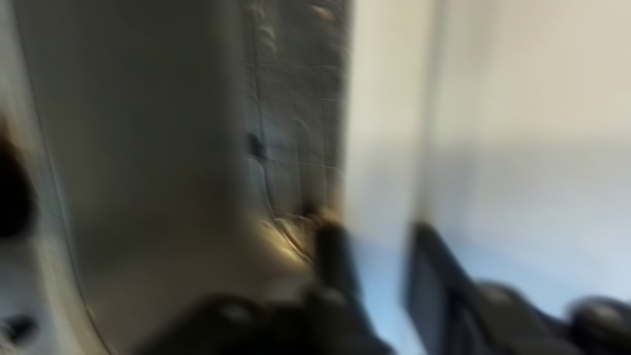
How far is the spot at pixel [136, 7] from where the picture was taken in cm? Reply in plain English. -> The camera sees the spot at pixel [136, 7] at a depth of 49.3 centimetres.
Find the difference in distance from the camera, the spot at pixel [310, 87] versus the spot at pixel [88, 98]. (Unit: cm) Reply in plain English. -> The depth gap between the spot at pixel [88, 98] and the farther spot at pixel [310, 87] is 9.5 centimetres.
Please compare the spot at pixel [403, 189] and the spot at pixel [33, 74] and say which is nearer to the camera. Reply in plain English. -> In the comparison between the spot at pixel [403, 189] and the spot at pixel [33, 74], the closer to the camera is the spot at pixel [403, 189].
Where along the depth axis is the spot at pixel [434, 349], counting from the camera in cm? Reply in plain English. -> The depth of the spot at pixel [434, 349] is 14.7 centimetres.
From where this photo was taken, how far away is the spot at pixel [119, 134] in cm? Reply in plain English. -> From the lens, the spot at pixel [119, 134] is about 50.0 centimetres away.
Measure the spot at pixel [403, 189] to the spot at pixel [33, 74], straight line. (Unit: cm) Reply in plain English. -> A string stretched from the spot at pixel [403, 189] to the spot at pixel [33, 74] would measure 35.7 centimetres.
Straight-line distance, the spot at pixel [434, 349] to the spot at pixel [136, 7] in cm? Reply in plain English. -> Going straight from the spot at pixel [434, 349] to the spot at pixel [136, 7] covers 41.9 centimetres.
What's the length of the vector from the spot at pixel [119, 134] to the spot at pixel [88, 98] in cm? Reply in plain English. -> The straight-line distance between the spot at pixel [119, 134] and the spot at pixel [88, 98] is 4.0 centimetres.
